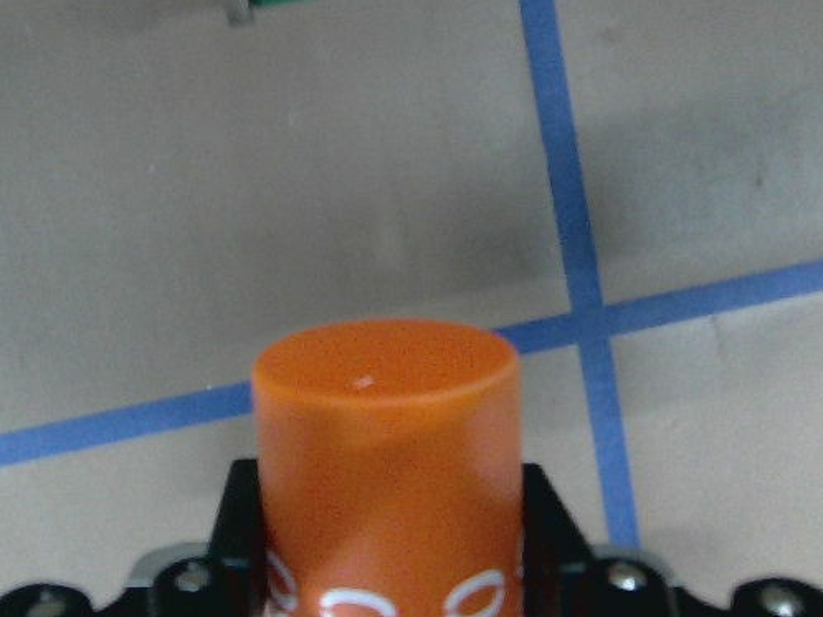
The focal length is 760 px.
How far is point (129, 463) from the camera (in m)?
0.232
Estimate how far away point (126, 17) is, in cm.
21.6
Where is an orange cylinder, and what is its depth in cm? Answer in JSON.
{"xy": [390, 419], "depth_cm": 11.9}
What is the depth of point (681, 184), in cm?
22.8
